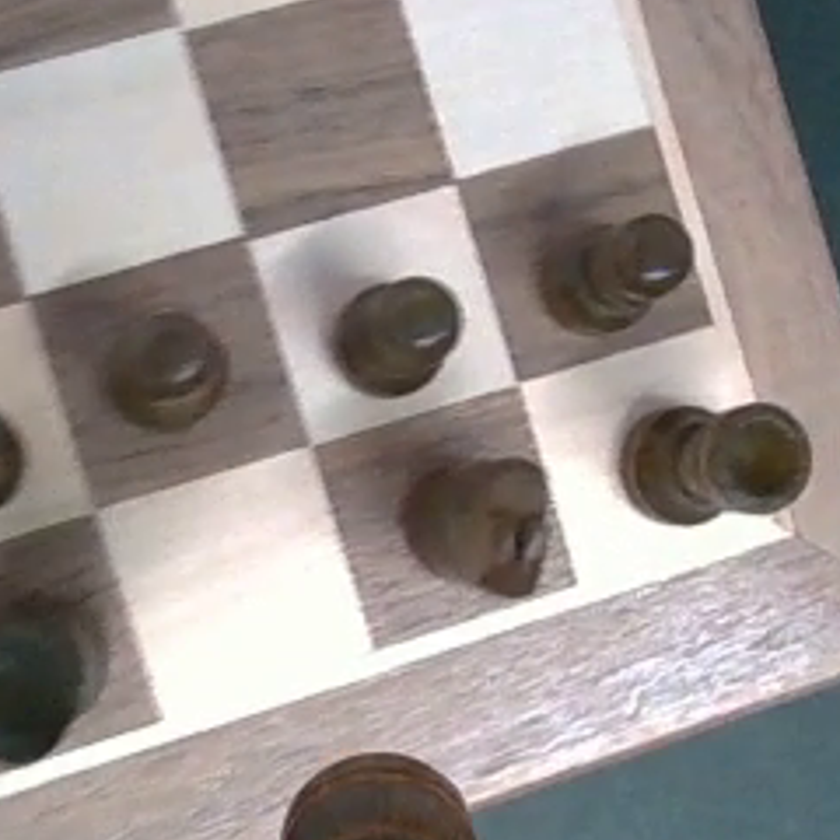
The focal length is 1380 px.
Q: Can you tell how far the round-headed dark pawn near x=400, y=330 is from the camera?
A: Somewhere near 167mm.
